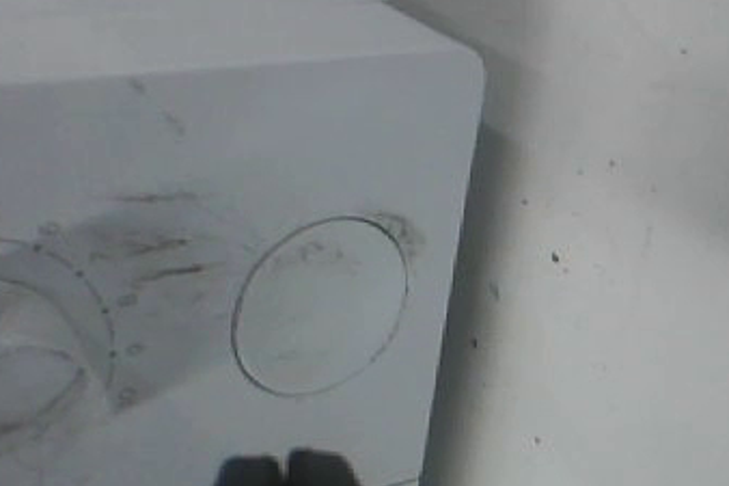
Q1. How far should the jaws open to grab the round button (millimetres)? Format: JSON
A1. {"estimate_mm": 36}

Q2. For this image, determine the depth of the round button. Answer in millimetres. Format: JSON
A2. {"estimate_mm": 191}

